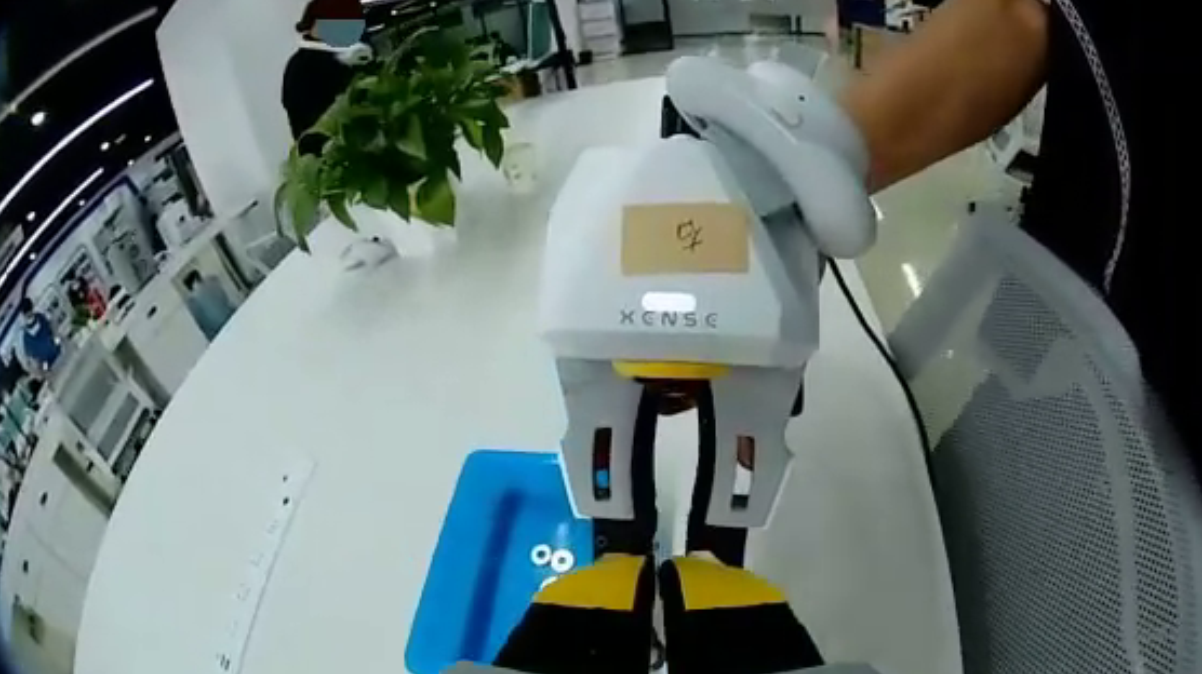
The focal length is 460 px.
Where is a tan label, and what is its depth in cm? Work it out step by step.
Pixel: (673, 236)
Endpoints: (620, 240), (748, 237)
Span in the image = √((748 - 620)² + (240 - 237)²) = 128 px
Actual span ≈ 2.6 cm
Depth = focal length × actual span / span in the image = 460 × 2.6 / 128 = 9.3 cm
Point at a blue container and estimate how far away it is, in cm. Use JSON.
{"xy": [513, 534], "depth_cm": 30.7}
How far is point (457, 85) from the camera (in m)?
0.51
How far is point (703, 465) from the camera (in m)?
0.16
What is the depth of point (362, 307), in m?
0.58
